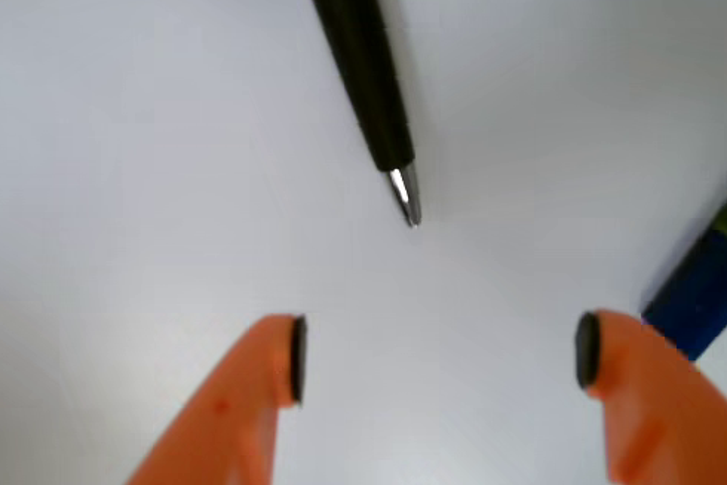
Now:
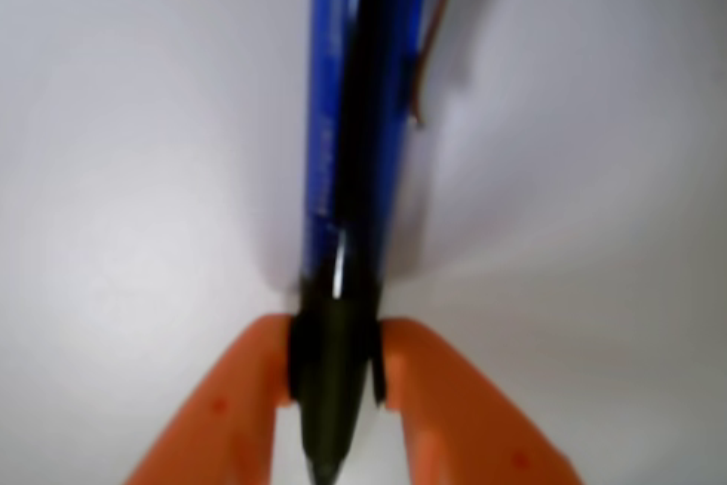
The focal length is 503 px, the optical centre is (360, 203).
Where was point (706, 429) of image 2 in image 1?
[670, 123]
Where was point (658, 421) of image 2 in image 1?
[625, 130]
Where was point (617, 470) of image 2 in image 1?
[613, 194]
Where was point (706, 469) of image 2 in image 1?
[690, 168]
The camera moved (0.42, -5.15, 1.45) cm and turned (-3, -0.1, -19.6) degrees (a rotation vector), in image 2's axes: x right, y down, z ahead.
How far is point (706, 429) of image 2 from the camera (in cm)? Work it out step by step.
Match in image 1: (670, 123)
Lens distortion: small
With the camera's turn undone = (670, 123) rotated by (3, 0.1, 19.6) degrees = (686, 206)
Disparity in y = 206 - 429 = -223 px
Pixels from centre = 206 - 203 = 3 px
Depth = (focal length · move down - pixels from centre · move ahead) / disparity = (503 · (-5.15) - 3 · 1.45) / (-223) = (-2590.45 - 4.35) / (-223) = -2594.8 / (-223) = 11.6 cm
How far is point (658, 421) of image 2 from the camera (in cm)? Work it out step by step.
Match in image 1: (625, 130)
Lens distortion: small
With the camera's turn undone = (625, 130) rotated by (3, 0.1, 19.6) degrees = (641, 197)
Disparity in y = 197 - 421 = -224 px
Pixels from centre = 197 - 203 = -6 px
Depth = (focal length · move down - pixels from centre · move ahead) / disparity = (503 · (-5.15) - (-6) · 1.45) / (-224) = (-2590.45 - (-8.7)) / (-224) = -2581.75 / (-224) = 11.5 cm
